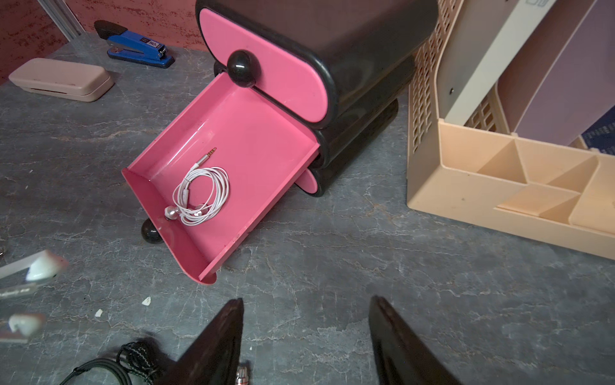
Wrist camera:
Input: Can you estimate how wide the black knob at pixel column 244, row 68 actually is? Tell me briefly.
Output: I'd say 2.9 cm.
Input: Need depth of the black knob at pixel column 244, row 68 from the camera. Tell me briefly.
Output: Close to 19.4 cm.
